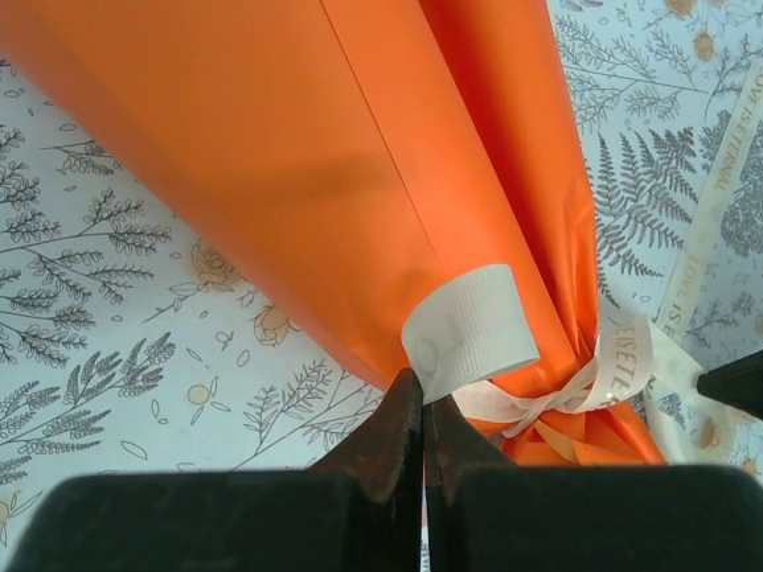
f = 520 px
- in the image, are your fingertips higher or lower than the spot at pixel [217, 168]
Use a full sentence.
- The fingertips are lower in the image.
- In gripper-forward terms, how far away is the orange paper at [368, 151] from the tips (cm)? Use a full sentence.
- Along the gripper's pointing direction, the orange paper at [368, 151] lies ahead of the fingertips by 7.4 centimetres.
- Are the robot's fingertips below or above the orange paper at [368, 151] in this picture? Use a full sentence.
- The robot's fingertips appear below the orange paper at [368, 151] in the picture.
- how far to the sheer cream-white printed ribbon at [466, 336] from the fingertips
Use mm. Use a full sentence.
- The Euclidean distance from the gripper fingertips to the sheer cream-white printed ribbon at [466, 336] is 34 millimetres.
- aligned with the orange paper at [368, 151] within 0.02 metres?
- no
